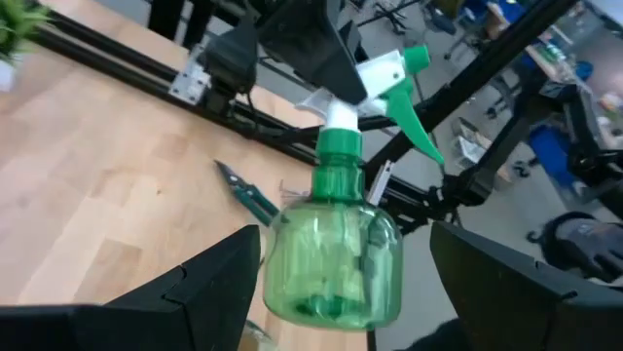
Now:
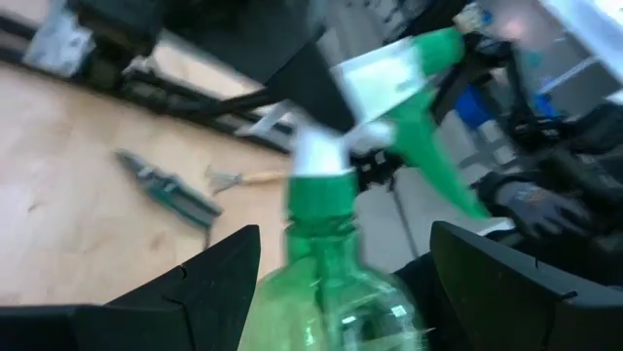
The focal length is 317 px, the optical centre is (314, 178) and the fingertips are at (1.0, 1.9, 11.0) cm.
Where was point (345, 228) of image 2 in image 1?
[353, 165]
